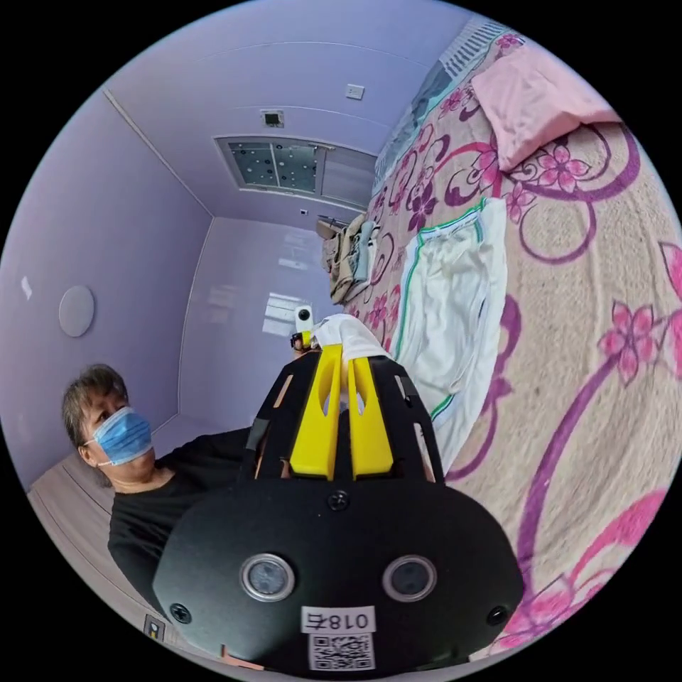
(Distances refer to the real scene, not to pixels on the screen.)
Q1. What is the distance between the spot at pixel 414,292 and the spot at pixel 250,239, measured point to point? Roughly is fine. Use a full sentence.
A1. A straight line from the spot at pixel 414,292 to the spot at pixel 250,239 would be 3.07 m long.

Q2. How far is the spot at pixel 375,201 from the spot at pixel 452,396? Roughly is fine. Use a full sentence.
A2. The direct distance between the spot at pixel 375,201 and the spot at pixel 452,396 works out to 1.12 m.

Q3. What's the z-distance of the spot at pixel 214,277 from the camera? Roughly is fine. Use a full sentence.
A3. The image puts the spot at pixel 214,277 at a depth of 2.58 m.

